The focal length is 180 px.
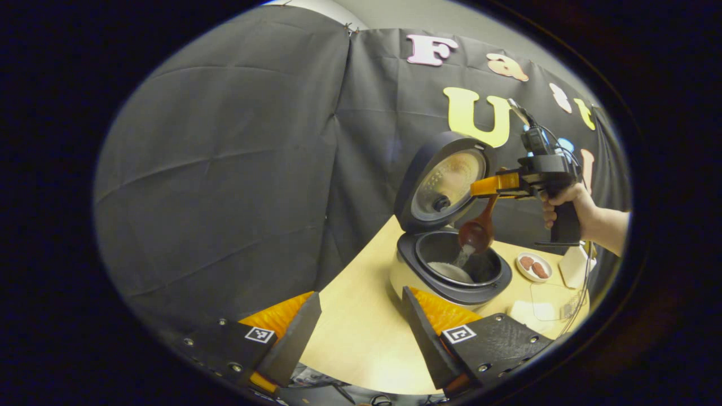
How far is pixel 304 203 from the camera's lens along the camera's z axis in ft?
2.695

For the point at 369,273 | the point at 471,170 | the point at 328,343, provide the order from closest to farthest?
1. the point at 328,343
2. the point at 471,170
3. the point at 369,273

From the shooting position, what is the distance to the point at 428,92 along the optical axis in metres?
0.669

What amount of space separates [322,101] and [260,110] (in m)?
0.343

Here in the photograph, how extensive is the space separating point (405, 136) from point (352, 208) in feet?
1.757

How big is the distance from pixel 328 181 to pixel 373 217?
1.108 ft

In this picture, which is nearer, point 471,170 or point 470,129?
point 471,170

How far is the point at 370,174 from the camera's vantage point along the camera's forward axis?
93.5cm

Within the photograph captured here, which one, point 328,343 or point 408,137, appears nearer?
point 328,343

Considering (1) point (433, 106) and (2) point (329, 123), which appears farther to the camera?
(2) point (329, 123)

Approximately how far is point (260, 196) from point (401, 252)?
0.568m

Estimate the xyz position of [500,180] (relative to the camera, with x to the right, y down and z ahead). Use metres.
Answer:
(0.248, -0.057, 0.251)

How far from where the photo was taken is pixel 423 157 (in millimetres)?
289

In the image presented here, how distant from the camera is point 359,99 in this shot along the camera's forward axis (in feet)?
2.562

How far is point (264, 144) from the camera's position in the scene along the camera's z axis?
0.575 meters

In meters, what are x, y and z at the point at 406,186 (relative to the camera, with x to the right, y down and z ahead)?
(0.083, -0.046, 0.327)

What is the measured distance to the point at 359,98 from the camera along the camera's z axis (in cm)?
77.8

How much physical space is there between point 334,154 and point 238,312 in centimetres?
104.0

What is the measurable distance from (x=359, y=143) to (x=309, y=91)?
1.313 feet

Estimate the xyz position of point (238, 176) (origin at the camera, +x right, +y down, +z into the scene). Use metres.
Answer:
(-0.440, -0.130, 0.526)

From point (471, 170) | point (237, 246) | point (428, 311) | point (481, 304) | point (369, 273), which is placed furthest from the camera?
point (237, 246)

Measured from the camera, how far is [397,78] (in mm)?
691

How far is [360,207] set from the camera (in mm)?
1011
